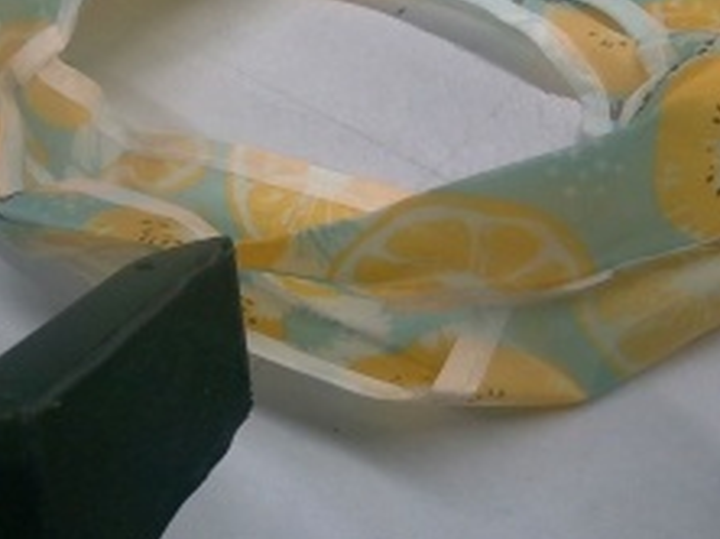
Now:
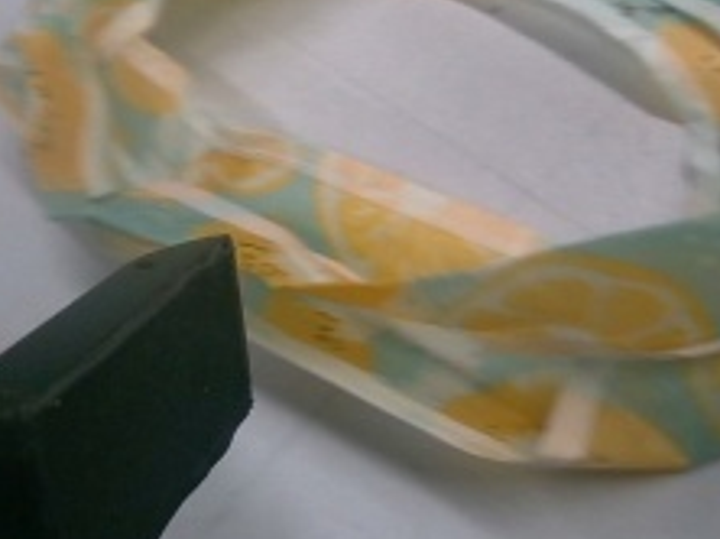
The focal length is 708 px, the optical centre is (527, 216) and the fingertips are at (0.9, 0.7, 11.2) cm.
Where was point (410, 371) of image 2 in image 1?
[324, 340]
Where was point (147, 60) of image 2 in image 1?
[60, 77]
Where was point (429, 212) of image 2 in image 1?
[334, 190]
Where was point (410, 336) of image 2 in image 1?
[324, 311]
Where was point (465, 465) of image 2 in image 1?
[377, 421]
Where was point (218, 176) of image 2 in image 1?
[134, 178]
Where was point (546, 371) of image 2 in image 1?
[449, 326]
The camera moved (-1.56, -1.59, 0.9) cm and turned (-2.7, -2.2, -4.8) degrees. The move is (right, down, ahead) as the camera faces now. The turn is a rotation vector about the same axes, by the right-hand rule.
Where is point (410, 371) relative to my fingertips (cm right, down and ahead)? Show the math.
In image 1: (324, 340)
Lens distortion: small
With the camera's turn undone = (324, 340) rotated by (2.7, 2.2, 4.8) degrees = (346, 289)
Disparity in y = 289 - 371 = -82 px
Pixels from centre = 289 - 216 = 73 px
Depth = (focal length * move down - pixels from centre * move ahead) / disparity = (708 * (-1.59) - 73 * 0.9) / (-82) = (-1125.72 - 65.7) / (-82) = -1191.42 / (-82) = 14.5 cm
Right of the camera = (x - centre x) * depth / focal length = (410 - 527) * 14.5 / 708 = -2.4 cm
Down from the camera = (y - centre y) * depth / focal length = (371 - 216) * 14.5 / 708 = 3.2 cm
Offset = (right, down, depth) - fingertips = (-2.4, 3.2, 14.5) - (0.9, 0.7, 11.2) = (-3.3, 2.5, 3.3) cm
Would the fingertips close on that exact spot? no
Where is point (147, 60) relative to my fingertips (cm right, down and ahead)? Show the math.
In image 1: (60, 77)
Lens distortion: small
With the camera's turn undone = (60, 77) rotated by (2.7, 2.2, 4.8) degrees = (107, 9)
Disparity in y = 9 - 60 = -51 px
Pixels from centre = 9 - 216 = -207 px
Depth = (focal length * move down - pixels from centre * move ahead) / disparity = (708 * (-1.59) - (-207) * 0.9) / (-51) = (-1125.72 - (-186.3)) / (-51) = -939.42 / (-51) = 18.4 cm
Right of the camera = (x - centre x) * depth / focal length = (147 - 527) * 18.4 / 708 = -9.9 cm
Down from the camera = (y - centre y) * depth / focal length = (60 - 216) * 18.4 / 708 = -4.1 cm
Offset = (right, down, depth) - fingertips = (-9.9, -4.1, 18.4) - (0.9, 0.7, 11.2) = (-10.8, -4.8, 7.2) cm
Would the fingertips close on that exact spot? no
